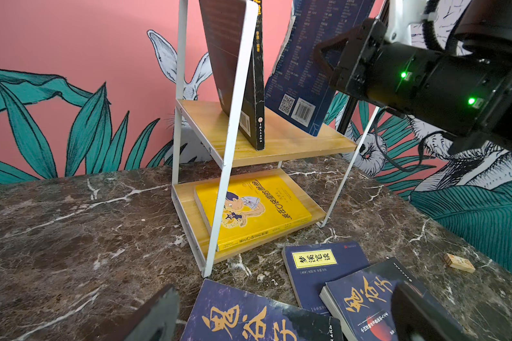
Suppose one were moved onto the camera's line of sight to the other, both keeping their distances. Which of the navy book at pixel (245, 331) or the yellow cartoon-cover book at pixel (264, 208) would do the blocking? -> The navy book.
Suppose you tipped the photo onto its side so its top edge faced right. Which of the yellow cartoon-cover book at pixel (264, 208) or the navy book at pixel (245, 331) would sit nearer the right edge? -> The yellow cartoon-cover book.
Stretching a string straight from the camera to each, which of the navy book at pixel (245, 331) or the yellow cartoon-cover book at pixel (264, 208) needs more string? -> The yellow cartoon-cover book.
